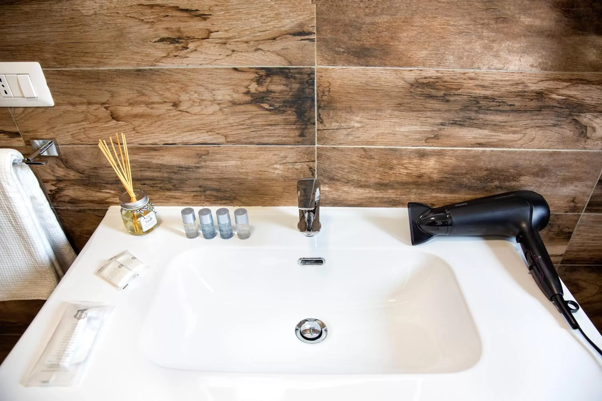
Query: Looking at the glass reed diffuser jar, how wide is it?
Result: 5.7 centimeters.
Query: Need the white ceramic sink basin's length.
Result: 51.1 centimeters.
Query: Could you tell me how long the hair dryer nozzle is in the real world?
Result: 6.8 centimeters.
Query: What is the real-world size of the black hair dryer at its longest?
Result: 31.6 centimeters.
